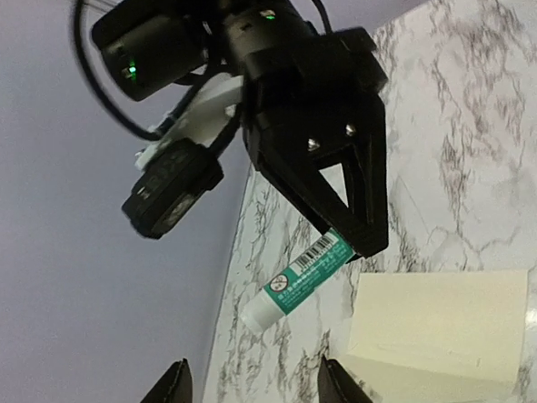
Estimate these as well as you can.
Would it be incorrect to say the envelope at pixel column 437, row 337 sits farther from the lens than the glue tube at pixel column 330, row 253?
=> No
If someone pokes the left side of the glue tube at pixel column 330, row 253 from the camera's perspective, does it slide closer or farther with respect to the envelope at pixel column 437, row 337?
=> Closer
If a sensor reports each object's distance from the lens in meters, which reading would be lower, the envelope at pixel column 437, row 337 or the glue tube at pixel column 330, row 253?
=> The glue tube
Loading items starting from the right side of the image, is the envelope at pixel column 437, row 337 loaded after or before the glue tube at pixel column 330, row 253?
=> Before
